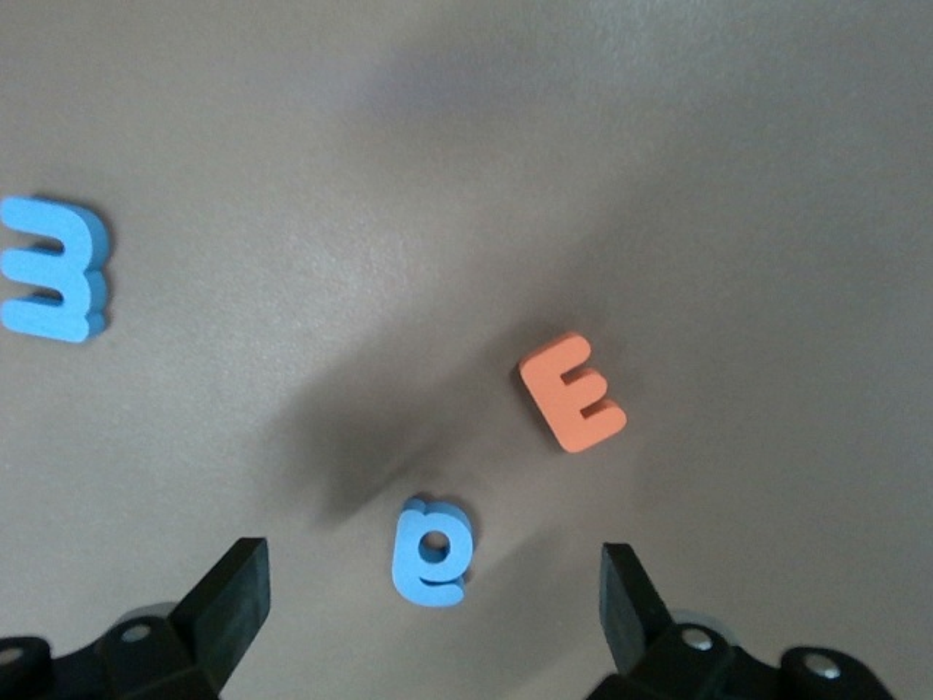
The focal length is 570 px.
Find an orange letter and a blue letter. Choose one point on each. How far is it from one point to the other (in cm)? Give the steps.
Orange letter: at (569, 393), depth ≈ 15.9 cm
Blue letter: at (426, 575), depth ≈ 17.5 cm
Offset across the image ≈ 7.1 cm
Depth offset = 17.5 - 15.9 = 1.6 cm
Straight-line distance = sqrt(offset across the image^2 + depth offset^2) = sqrt(7.1^2 + 1.6^2) = 7.3 cm
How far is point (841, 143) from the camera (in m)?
0.15
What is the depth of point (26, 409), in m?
0.17
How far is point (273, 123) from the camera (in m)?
0.15
